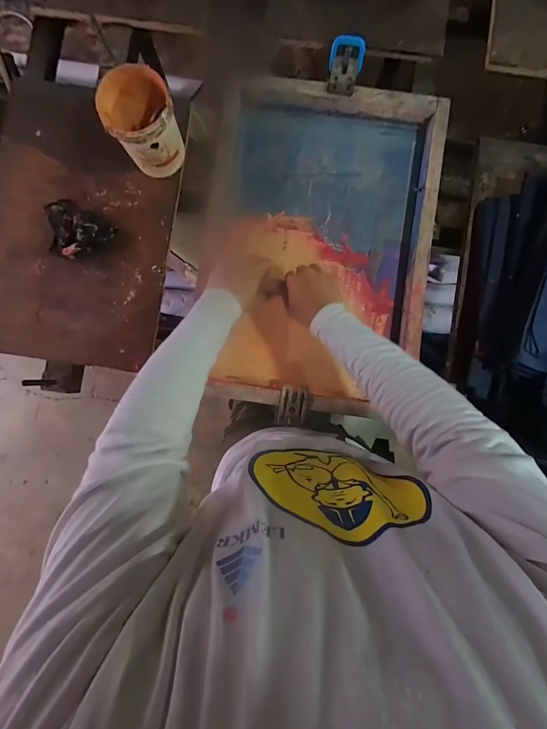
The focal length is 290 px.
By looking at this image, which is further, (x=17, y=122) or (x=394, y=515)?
(x=17, y=122)

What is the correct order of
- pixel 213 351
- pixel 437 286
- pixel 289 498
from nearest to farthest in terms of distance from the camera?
pixel 289 498 < pixel 213 351 < pixel 437 286

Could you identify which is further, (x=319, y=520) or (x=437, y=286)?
(x=437, y=286)

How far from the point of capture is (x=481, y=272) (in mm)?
580

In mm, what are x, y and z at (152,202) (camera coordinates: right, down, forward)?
(-262, -349, 631)

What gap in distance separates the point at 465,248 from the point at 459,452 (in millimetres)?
501

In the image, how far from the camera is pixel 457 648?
0.162 metres

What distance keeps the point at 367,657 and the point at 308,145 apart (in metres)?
0.793

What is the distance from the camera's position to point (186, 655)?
16.1 centimetres

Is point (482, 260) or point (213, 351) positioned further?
point (482, 260)

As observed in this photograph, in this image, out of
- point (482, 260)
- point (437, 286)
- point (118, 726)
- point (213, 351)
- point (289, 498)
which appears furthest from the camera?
point (437, 286)

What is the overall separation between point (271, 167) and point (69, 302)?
519mm

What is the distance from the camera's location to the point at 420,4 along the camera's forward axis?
2.085 ft

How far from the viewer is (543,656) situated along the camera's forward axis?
0.160 meters

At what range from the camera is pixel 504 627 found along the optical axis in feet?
0.563

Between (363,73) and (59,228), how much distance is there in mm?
1386

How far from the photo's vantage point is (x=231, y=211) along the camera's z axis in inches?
24.09

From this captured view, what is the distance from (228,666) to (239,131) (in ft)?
2.649

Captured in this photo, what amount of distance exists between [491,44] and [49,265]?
1076 millimetres

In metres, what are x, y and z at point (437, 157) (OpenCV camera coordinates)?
(0.327, -0.414, 0.584)

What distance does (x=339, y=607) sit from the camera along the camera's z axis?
0.182 metres

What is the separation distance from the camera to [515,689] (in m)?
0.147

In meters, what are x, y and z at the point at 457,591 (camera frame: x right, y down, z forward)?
(0.119, 0.148, 0.190)
